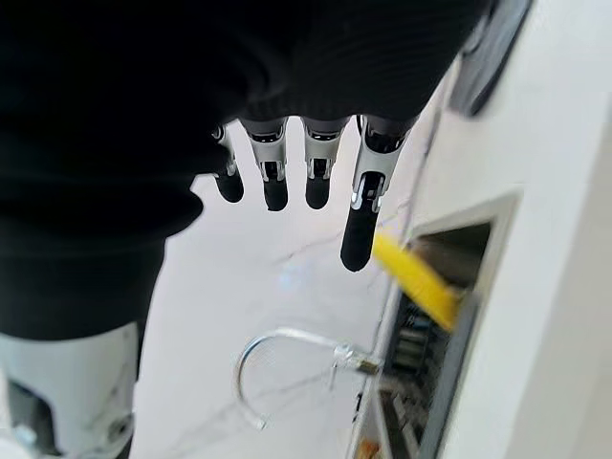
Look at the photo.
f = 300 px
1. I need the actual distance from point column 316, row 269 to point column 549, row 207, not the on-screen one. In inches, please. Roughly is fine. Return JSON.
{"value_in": 22}
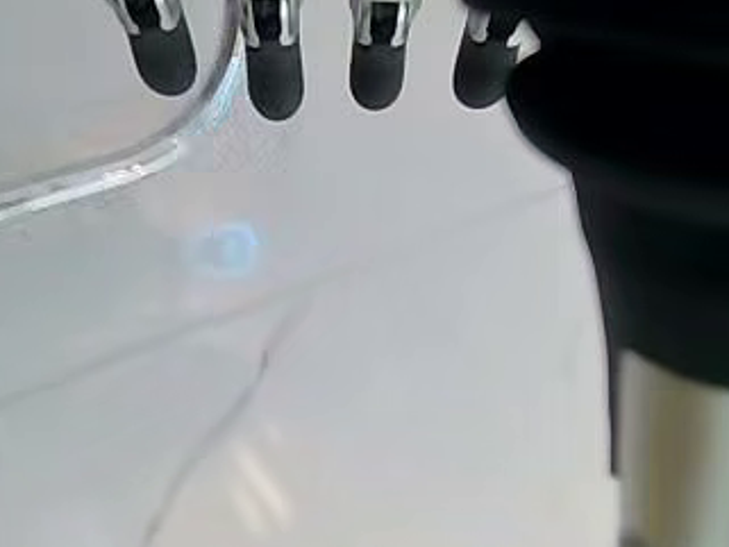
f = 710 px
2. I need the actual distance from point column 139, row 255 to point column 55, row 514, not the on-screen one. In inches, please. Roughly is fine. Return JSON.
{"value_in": 8}
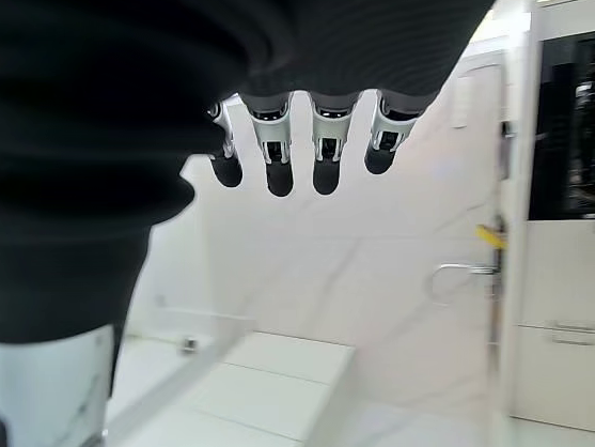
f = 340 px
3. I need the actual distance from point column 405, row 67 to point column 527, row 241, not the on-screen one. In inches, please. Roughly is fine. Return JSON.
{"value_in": 51}
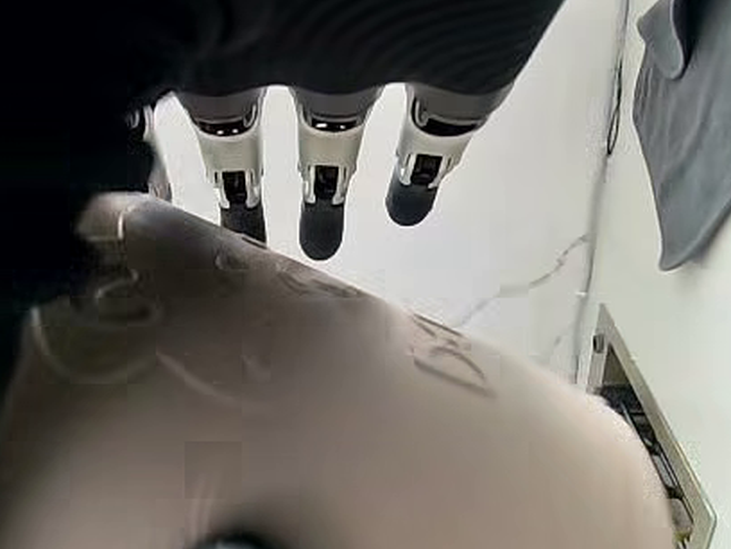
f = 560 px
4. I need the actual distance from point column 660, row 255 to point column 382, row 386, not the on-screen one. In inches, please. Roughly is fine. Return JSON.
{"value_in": 23}
